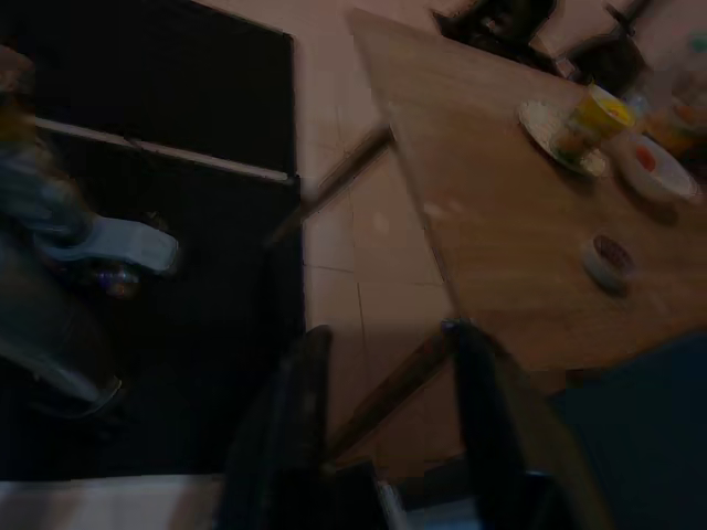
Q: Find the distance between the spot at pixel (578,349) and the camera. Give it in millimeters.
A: 489 millimeters
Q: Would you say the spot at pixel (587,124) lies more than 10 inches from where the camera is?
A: yep
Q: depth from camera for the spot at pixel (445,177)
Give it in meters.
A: 0.599 meters
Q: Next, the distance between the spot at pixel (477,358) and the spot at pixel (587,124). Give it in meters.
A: 0.739 meters
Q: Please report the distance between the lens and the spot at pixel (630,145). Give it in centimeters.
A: 78.3 centimeters
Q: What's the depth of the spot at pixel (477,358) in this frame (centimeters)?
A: 9.2 centimeters
